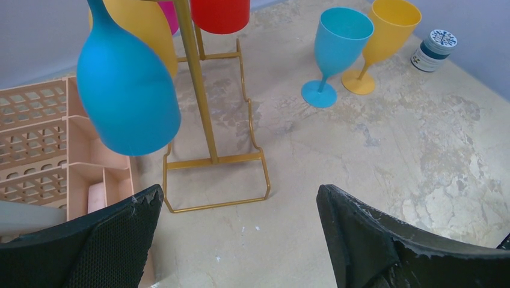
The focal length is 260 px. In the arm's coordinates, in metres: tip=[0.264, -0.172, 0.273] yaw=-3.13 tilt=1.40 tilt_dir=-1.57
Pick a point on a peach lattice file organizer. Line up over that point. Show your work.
Peach lattice file organizer: pixel (53, 147)
Spot straight below the gripper: (242, 262)
Offset right in the image ≈ -0.305 m
Offset up in the image ≈ 0.162 m
Image right, in the arm's axes = (cos(yaw), sin(yaw)) = (cos(-3.13), sin(-3.13)) = (-1.000, -0.012)
Image up, in the arm's axes = (-sin(yaw), cos(yaw)) = (0.012, -1.000)
Move = offset right * image right + offset up * image up = -0.305 * (-1.000, -0.012) + 0.162 * (0.012, -1.000) = (0.307, -0.158) m
Goal = tip + move = (0.264, -0.172) + (0.307, -0.158) = (0.571, -0.330) m
Length of the move = sqrt(0.307^2 + (-0.158)^2) = 0.345 m
Lined up to begin with (within 0.02 m)? 0.345 >= 0.02, so no
